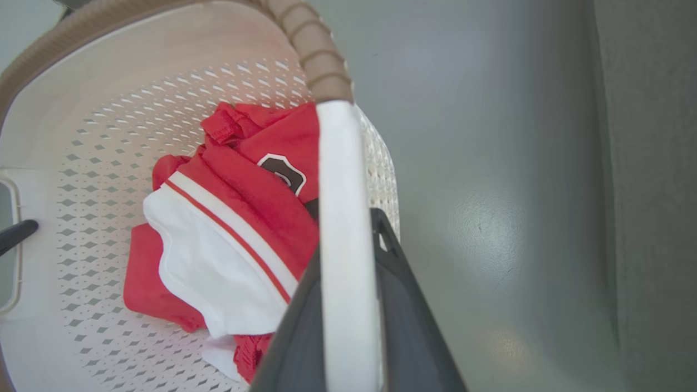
<question>The spot at pixel (403, 42) is further than the spot at pixel (538, 170) by how much?
Options: 2.5 cm | 5.0 cm | 7.0 cm | 3.5 cm</question>
<answer>7.0 cm</answer>
<question>What is the distance between the camera and the spot at pixel (590, 53)?
Options: 82.5 cm | 17.8 cm | 29.6 cm | 49.5 cm</question>
<answer>29.6 cm</answer>
<question>Estimate how far from the lens the spot at pixel (392, 122) is.
Options: 51.1 cm | 36.3 cm</question>
<answer>36.3 cm</answer>
<question>Which would the camera see as farther away: the spot at pixel (195, 372) or the spot at pixel (158, 64)?
Options: the spot at pixel (158, 64) | the spot at pixel (195, 372)</question>
<answer>the spot at pixel (195, 372)</answer>
